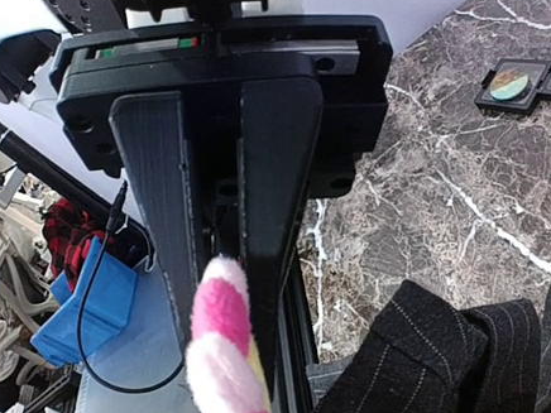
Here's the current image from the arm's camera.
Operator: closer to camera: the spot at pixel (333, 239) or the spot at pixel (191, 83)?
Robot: spot at pixel (191, 83)
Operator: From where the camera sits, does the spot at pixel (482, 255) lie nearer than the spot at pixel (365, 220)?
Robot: yes
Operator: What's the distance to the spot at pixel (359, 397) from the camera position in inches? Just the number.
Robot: 4.2
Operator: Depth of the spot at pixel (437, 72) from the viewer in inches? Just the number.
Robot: 19.7
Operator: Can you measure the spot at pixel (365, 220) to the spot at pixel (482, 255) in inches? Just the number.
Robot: 5.8
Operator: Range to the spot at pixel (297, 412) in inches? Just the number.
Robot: 13.9
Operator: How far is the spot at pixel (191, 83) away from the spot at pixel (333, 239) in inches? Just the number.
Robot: 14.7
